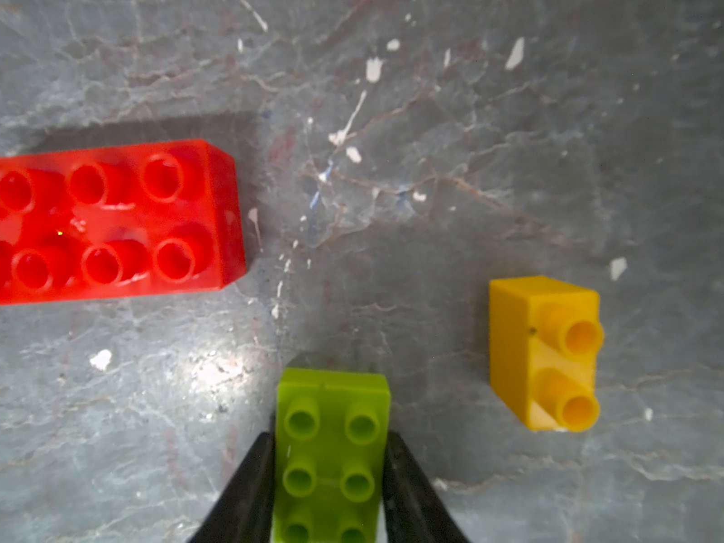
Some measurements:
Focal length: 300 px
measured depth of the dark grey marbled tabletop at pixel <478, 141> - 0.082 metres
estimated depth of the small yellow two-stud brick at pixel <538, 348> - 0.074 metres
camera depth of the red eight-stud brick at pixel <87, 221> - 0.063 metres
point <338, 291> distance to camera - 0.086 metres
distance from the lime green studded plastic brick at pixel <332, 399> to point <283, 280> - 0.033 metres
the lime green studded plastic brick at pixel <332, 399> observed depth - 0.082 metres
